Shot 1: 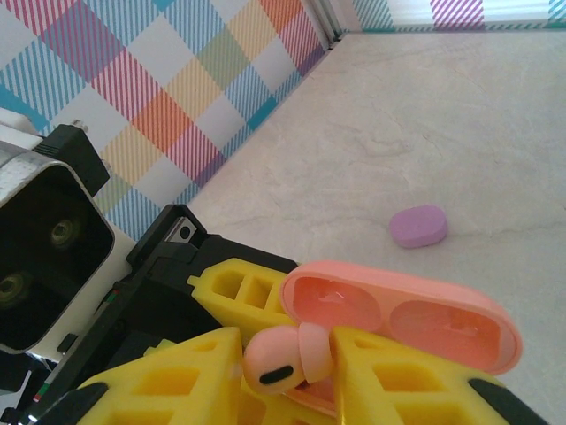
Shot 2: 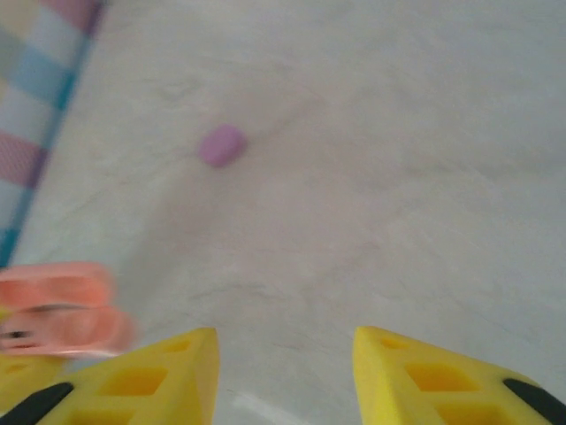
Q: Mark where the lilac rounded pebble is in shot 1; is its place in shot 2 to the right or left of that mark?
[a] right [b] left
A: [b] left
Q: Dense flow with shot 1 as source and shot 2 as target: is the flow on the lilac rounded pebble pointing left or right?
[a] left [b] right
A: [a] left
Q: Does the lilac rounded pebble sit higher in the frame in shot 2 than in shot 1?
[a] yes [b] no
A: [a] yes
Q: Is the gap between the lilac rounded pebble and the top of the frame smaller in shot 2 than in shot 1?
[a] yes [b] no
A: [a] yes
